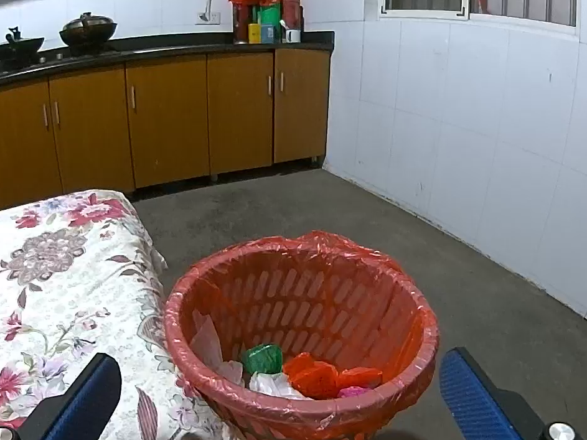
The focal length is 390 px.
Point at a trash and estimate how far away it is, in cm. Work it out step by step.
Location: (262, 357)
Edge pixels: (241, 359), (282, 359)
Apparent size = 282 − 241 = 41 px
Actual size ≈ 5.2 cm
Depth = focal length × actual size ÷ apparent size = 390 × 5.2 ÷ 41 = 49.5 cm
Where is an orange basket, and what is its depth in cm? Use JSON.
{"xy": [325, 295], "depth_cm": 51.9}
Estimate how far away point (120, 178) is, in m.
1.792
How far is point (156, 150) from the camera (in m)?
1.830
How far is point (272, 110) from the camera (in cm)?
204.7
